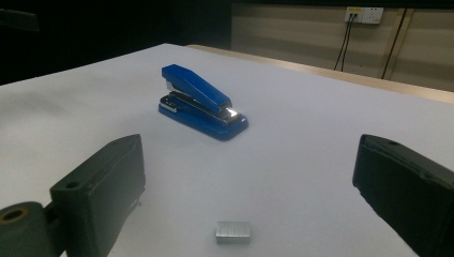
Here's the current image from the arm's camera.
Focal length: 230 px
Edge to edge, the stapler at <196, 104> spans 5.6 cm.
